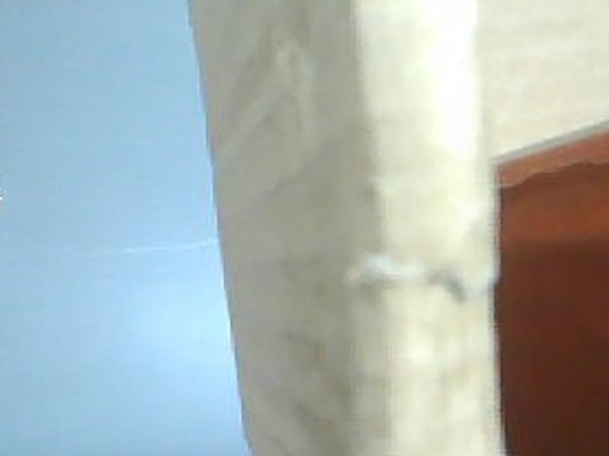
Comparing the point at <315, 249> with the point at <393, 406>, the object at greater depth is the point at <315, 249>.
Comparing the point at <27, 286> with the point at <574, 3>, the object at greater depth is the point at <27, 286>.
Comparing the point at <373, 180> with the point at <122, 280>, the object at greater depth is the point at <122, 280>.
